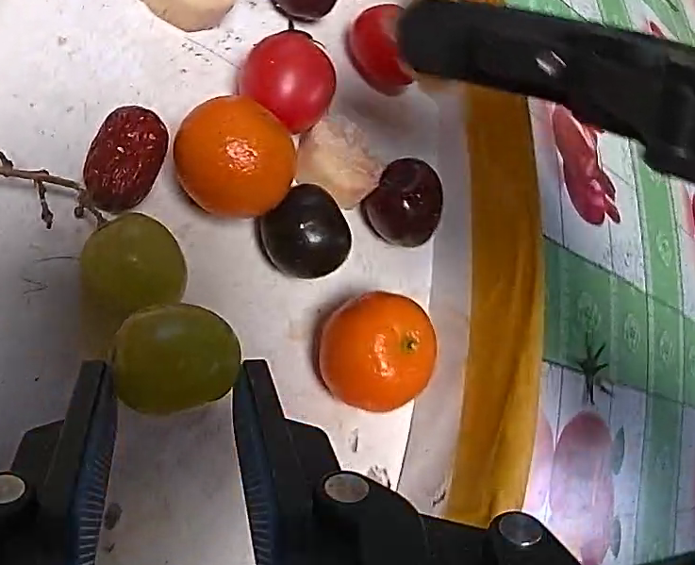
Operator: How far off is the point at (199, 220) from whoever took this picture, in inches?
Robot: 6.6
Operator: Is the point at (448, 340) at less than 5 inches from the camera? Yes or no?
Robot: no
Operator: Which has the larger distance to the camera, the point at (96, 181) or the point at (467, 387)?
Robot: point at (467, 387)
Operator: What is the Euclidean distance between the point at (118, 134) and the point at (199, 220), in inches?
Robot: 1.5
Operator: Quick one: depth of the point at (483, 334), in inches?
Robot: 7.5
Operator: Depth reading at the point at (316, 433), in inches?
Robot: 3.9
